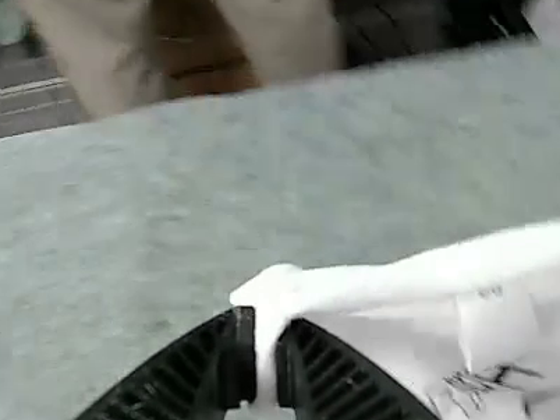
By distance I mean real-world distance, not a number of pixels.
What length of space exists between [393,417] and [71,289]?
0.37 metres

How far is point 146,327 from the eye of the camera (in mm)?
394

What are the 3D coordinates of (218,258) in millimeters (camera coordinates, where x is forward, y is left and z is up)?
(409, 40, -31)

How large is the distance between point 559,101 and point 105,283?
0.32m

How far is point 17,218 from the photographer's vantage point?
478mm

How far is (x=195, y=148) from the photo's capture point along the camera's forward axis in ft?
1.54

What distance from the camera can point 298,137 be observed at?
44.8 centimetres

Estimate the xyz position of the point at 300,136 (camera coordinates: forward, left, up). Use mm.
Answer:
(449, -14, 52)

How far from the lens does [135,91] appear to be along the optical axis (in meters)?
0.89

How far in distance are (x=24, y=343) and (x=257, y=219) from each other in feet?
0.56

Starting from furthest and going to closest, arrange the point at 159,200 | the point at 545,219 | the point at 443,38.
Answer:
the point at 443,38
the point at 159,200
the point at 545,219

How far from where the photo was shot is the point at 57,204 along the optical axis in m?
0.47

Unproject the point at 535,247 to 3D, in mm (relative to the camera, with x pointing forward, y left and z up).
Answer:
(156, -63, -9)

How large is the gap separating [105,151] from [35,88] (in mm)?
1233

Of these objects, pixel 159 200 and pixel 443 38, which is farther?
pixel 443 38

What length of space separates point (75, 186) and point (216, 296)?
0.16 meters

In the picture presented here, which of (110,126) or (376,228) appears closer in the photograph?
(376,228)

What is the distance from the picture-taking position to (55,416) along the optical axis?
37.1 cm

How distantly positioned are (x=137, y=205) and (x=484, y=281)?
1.097 feet

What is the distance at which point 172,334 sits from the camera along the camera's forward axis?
0.39 m

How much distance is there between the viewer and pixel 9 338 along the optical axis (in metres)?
0.41

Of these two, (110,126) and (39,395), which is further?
(110,126)

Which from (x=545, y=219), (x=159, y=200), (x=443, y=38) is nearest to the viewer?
(x=545, y=219)
